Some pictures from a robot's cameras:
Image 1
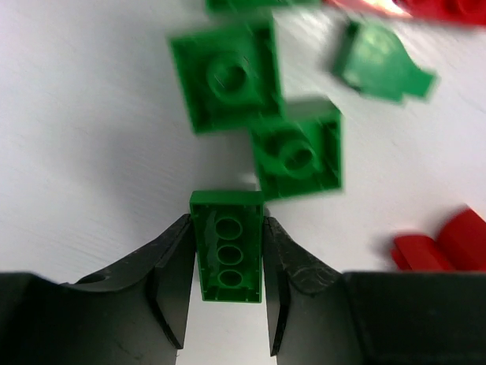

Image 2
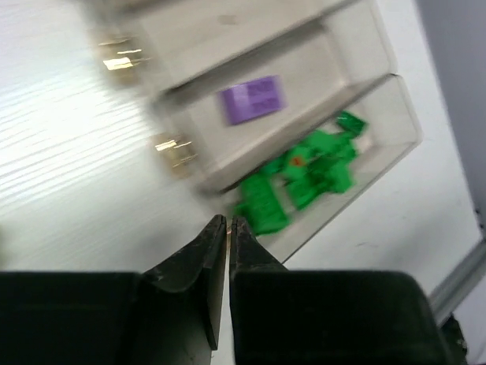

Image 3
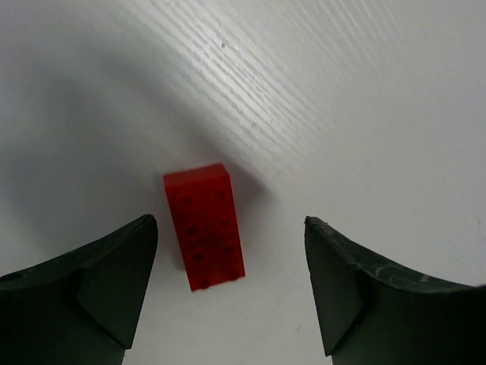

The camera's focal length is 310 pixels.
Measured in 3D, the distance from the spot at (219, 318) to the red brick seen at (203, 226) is 8.4 cm.
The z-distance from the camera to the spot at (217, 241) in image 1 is 14.2 cm.
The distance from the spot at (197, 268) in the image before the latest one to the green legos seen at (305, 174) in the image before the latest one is 23.8 cm.
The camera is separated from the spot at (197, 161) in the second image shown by 27.9 cm.
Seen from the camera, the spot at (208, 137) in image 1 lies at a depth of 12.9 cm.
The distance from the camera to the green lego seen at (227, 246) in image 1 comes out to 14.4 cm.
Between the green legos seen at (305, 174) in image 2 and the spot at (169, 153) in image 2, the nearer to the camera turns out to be the spot at (169, 153) in image 2.
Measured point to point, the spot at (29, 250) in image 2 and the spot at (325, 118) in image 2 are 25.6 cm apart.
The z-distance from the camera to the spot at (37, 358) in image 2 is 2.8 cm.
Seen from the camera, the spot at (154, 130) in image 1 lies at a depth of 12.7 cm.
